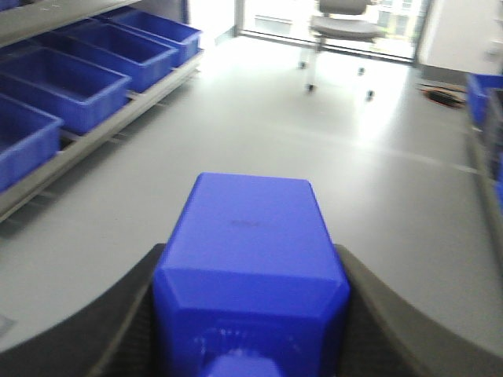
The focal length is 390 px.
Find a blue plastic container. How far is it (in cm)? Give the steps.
Location: (250, 283)
Opposite edges: (154, 274), (344, 274)
Size in pixels = 344 - 154 = 190 px
True size ≈ 4.7 cm
Distance from the camera = focal length * true size / size in pixels = 390 * 4.7 / 190 = 9.6 cm
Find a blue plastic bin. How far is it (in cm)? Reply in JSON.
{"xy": [81, 92], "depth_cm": 194.6}
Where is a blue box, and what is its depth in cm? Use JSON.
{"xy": [118, 45], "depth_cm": 234.6}
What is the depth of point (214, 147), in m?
2.110
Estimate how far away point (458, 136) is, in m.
2.389
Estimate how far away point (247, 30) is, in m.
3.941
